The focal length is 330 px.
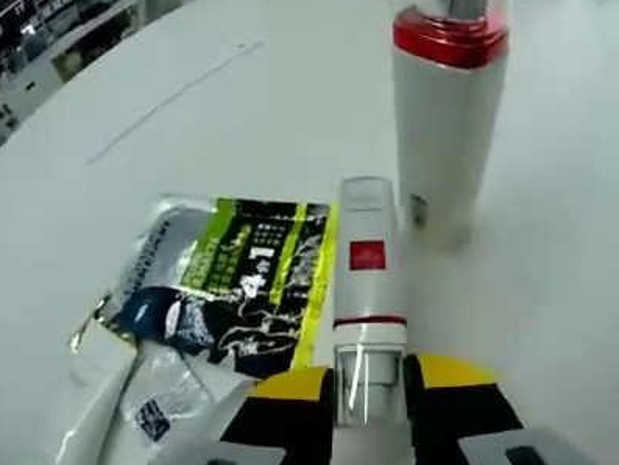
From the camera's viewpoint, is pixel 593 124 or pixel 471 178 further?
pixel 593 124

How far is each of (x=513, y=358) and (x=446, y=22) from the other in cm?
16.1

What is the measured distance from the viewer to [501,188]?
199mm

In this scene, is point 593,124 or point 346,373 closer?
point 346,373

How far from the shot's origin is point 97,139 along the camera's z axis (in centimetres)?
38.1

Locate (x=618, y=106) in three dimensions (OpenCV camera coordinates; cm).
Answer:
(31.8, -12.7, 21.2)

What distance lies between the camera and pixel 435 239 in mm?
181

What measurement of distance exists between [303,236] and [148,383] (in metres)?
0.14

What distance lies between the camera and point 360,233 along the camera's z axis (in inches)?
5.73

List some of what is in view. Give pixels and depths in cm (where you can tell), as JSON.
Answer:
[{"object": "tall white bottle", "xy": [451, 89], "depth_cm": 9.9}, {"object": "slim white tube", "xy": [367, 261], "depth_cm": 13.5}, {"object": "white table", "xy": [574, 284], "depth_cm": 14.9}, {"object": "white packet", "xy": [108, 409]}]

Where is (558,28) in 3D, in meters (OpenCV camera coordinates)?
(0.366, -0.307, 0.320)

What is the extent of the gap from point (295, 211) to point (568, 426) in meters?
0.22

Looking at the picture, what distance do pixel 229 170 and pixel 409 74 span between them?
193 mm

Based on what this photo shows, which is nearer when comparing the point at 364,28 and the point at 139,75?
the point at 364,28

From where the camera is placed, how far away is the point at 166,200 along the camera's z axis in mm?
267

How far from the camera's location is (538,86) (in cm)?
25.0

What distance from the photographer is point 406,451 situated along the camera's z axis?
13.2cm

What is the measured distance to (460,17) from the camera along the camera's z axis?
0.08 metres
